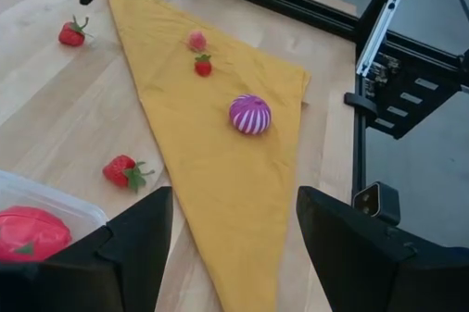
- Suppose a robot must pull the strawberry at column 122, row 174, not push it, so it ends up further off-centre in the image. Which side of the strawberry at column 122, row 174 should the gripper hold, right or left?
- left
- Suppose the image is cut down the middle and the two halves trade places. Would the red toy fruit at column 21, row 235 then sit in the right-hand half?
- yes
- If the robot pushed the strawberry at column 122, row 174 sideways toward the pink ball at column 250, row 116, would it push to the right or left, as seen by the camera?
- right
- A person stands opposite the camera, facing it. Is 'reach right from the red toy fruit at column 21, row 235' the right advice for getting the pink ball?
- no
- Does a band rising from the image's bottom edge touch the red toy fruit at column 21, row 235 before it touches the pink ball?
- yes
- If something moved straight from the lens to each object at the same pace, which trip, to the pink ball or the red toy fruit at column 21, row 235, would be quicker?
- the red toy fruit
